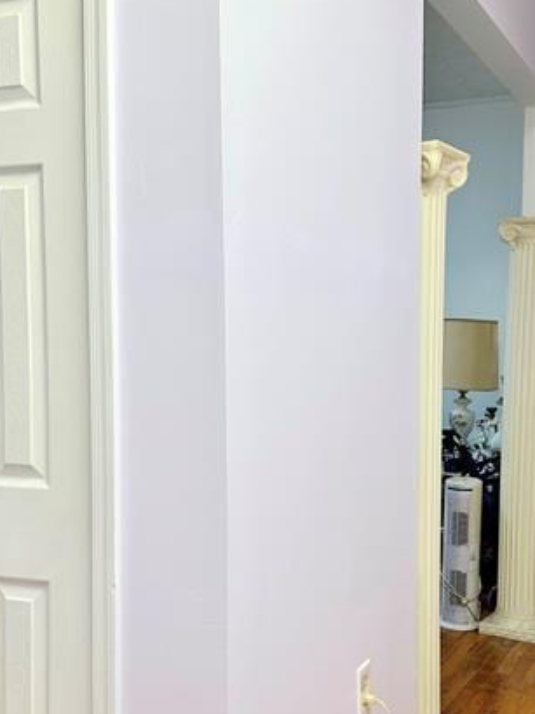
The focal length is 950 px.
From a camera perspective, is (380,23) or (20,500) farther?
(380,23)

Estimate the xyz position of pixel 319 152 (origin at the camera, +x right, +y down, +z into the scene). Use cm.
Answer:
(10, -40, 188)

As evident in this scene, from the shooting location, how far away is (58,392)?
5.65 feet

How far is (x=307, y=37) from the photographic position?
72.1 inches

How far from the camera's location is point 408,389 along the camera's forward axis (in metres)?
2.37

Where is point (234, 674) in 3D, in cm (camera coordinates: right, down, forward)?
(-6, 54, 158)

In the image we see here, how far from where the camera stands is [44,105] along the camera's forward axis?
1719 mm

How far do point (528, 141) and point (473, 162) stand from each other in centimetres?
97

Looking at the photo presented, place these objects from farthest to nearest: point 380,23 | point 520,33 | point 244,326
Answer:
point 520,33
point 380,23
point 244,326

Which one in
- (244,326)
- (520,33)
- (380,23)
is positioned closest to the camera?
(244,326)

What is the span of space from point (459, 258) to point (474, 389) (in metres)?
1.07

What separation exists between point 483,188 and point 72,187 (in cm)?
376

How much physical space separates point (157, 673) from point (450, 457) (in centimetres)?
312

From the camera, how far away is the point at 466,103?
5170 millimetres

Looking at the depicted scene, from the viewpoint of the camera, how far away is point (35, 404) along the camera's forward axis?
174 cm

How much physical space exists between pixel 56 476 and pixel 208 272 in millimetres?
485

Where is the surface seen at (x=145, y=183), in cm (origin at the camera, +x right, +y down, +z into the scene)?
(-20, -29, 161)

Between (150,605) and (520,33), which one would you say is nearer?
(150,605)

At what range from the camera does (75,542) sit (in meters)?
1.71

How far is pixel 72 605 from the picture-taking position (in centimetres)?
171

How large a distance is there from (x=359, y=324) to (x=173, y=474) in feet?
2.14

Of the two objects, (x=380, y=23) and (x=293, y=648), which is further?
(x=380, y=23)

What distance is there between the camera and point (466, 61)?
442 cm
